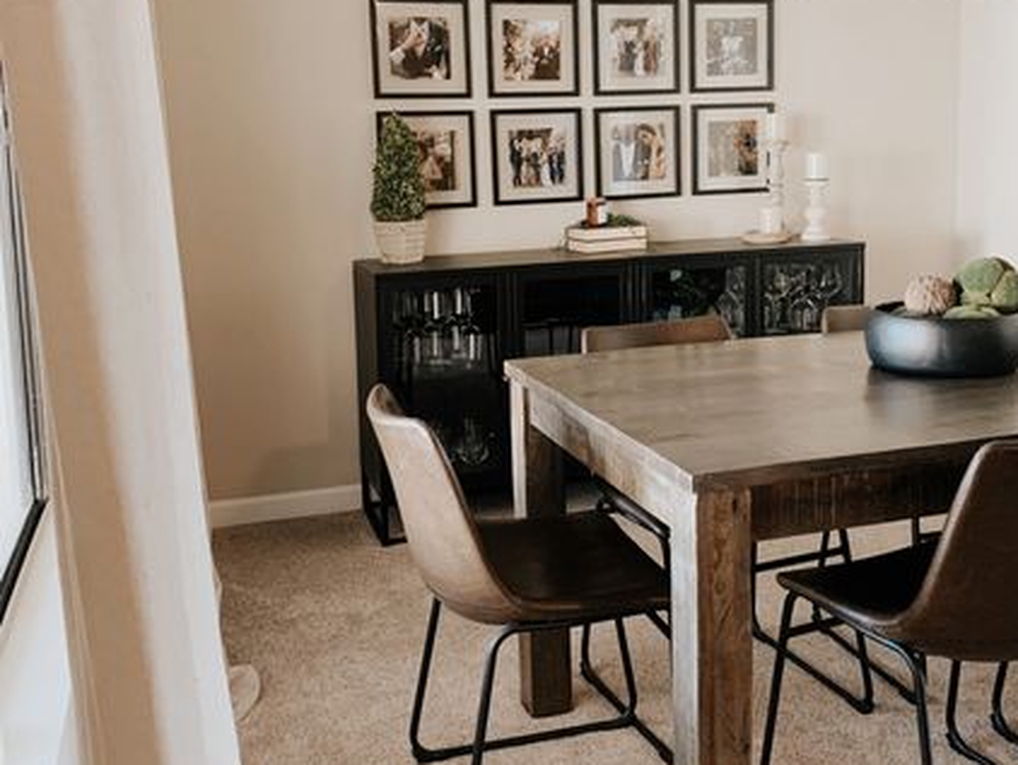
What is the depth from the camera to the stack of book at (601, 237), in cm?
439.6
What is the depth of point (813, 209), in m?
4.66
